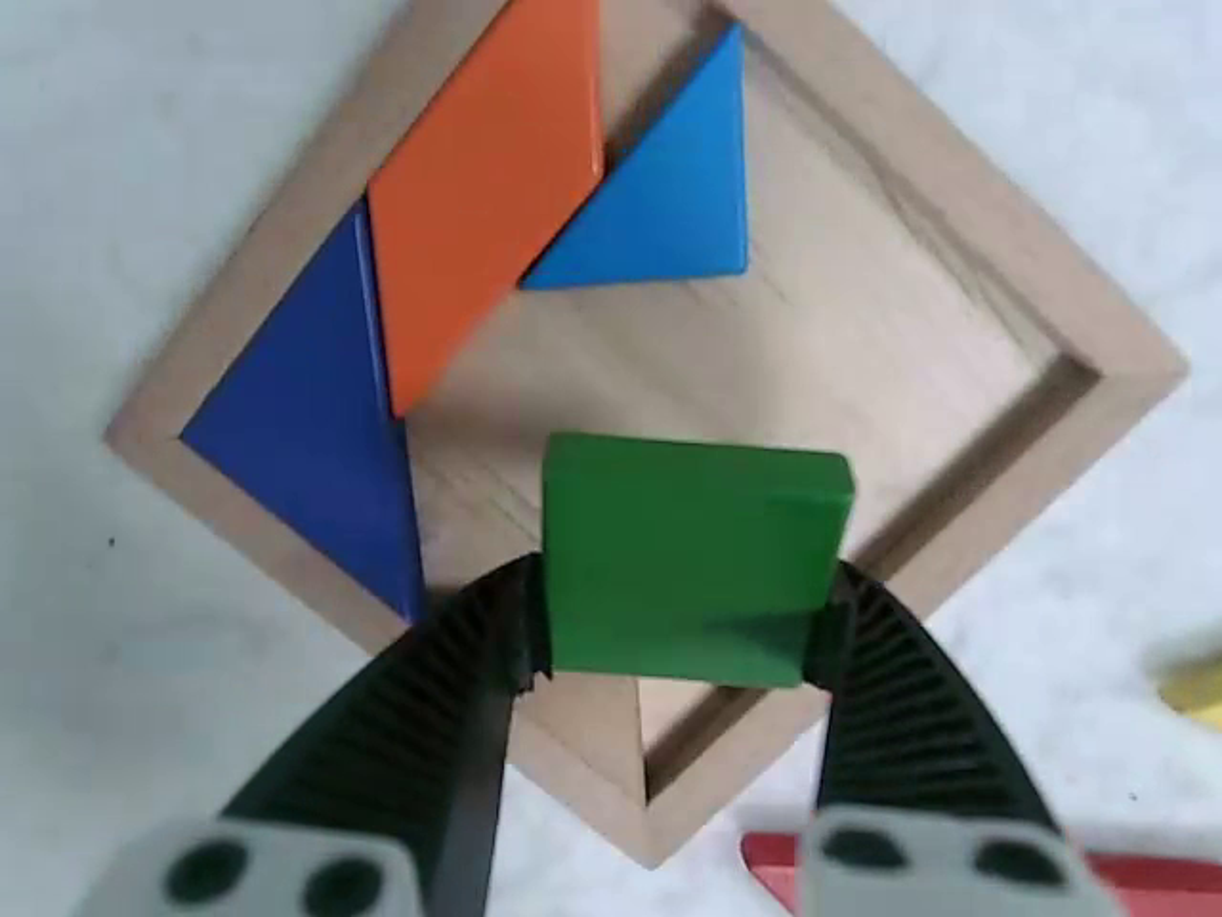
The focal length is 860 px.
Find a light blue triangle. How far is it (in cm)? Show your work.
Location: (657, 191)
Endpoints: (623, 152), (747, 248)
Span in pixels = √((747 − 623)² + (248 − 152)²) = 157 px
Actual span ≈ 2.3 cm
Depth = focal length × actual span ÷ span in pixels = 860 × 2.3 ÷ 157 = 12.6 cm
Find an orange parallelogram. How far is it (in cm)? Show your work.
Location: (487, 184)
Endpoints: (405, 136), (546, 246)
Span in pixels = √((546 − 405)² + (246 − 136)²) = 179 px
Actual span ≈ 2.5 cm
Depth = focal length × actual span ÷ span in pixels = 860 × 2.5 ÷ 179 = 12.0 cm
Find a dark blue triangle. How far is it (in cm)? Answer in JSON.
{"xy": [306, 421], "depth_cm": 13.7}
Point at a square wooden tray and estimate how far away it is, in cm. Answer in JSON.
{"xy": [1070, 373], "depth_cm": 13.8}
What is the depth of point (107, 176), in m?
0.13
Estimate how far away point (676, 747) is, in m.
0.15
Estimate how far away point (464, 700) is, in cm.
9.8
